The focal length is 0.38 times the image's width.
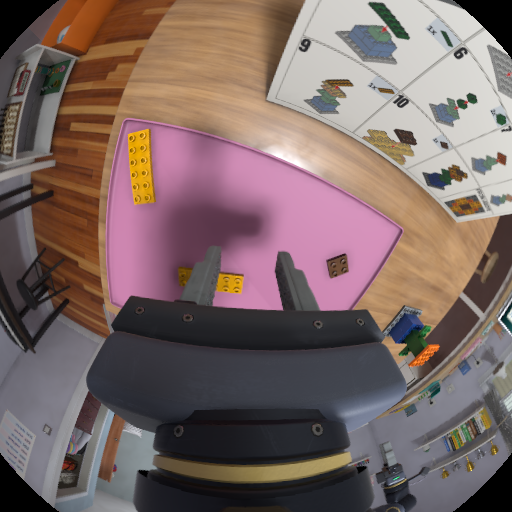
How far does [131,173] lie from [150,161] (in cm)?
2.9

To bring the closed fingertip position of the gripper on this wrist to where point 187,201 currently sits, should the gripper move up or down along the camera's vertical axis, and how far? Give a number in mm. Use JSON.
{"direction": "up", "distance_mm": 70}

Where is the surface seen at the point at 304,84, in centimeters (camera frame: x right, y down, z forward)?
(4.8, -17.0, 13.6)

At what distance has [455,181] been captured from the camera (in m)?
0.158

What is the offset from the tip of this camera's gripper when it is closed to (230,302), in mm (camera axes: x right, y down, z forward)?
(-34, 71, 138)

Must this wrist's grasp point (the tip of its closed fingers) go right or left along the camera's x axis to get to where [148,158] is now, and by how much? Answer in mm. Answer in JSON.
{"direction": "left", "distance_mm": 124}

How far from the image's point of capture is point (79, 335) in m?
1.363

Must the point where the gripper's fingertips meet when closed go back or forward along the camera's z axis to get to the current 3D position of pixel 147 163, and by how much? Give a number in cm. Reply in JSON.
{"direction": "forward", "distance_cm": 3.0}

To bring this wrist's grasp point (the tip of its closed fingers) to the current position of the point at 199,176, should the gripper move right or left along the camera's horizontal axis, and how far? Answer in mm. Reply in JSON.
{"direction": "left", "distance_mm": 61}

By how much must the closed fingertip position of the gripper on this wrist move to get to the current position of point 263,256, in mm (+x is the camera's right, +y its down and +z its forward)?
(16, -2, 101)

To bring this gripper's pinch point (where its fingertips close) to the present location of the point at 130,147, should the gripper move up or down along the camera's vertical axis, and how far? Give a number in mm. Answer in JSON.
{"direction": "up", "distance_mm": 135}

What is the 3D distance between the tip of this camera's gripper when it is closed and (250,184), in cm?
10.4

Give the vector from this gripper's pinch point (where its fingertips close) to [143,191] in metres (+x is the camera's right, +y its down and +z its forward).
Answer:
(-0.137, -0.084, 0.045)

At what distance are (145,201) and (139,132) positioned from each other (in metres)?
0.091

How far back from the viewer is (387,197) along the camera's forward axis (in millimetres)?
231

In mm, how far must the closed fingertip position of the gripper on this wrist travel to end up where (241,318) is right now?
95

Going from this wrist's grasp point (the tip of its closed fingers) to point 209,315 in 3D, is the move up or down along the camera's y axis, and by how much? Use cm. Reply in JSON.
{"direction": "down", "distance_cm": 2.0}

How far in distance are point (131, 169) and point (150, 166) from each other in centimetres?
2.9

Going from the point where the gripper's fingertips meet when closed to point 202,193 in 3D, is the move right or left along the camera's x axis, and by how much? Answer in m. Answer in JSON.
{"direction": "left", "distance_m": 0.059}

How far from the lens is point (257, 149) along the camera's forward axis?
0.194 metres
